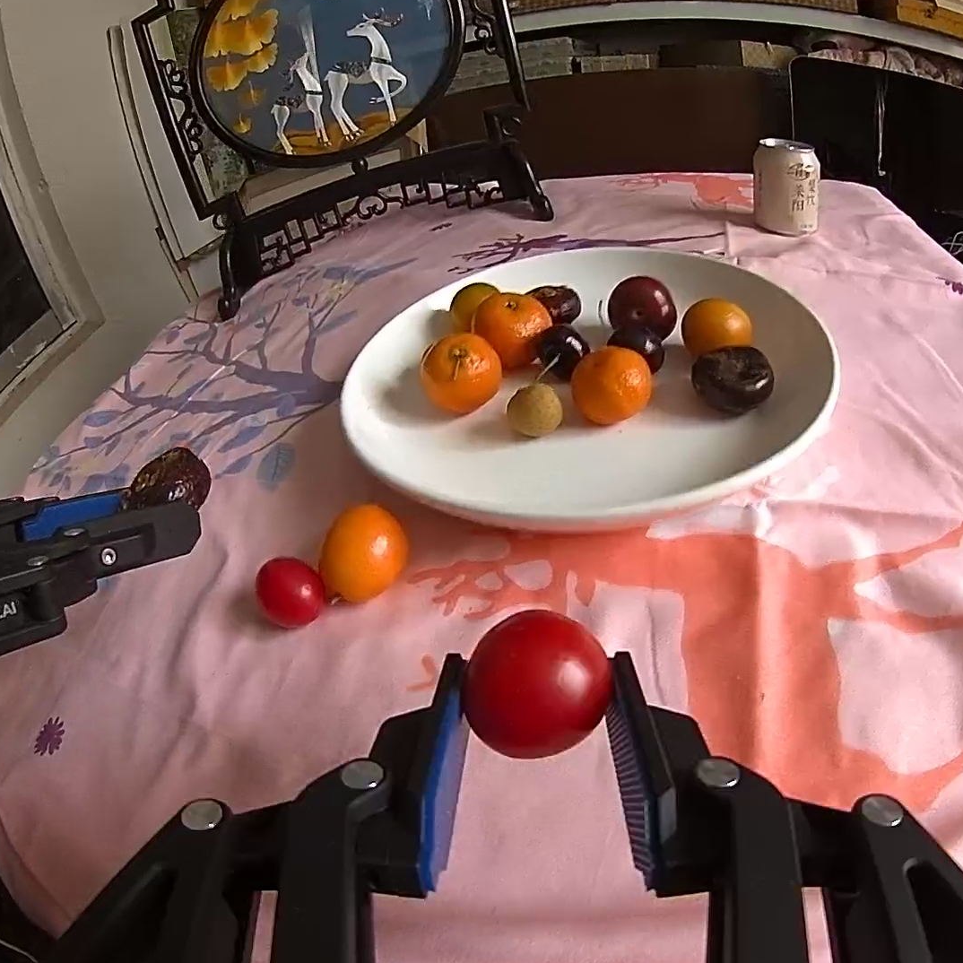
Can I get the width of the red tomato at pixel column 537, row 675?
29 millimeters
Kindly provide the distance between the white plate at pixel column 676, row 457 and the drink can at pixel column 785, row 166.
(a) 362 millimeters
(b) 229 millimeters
a
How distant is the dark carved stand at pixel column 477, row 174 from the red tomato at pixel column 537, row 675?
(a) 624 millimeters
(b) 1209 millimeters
a
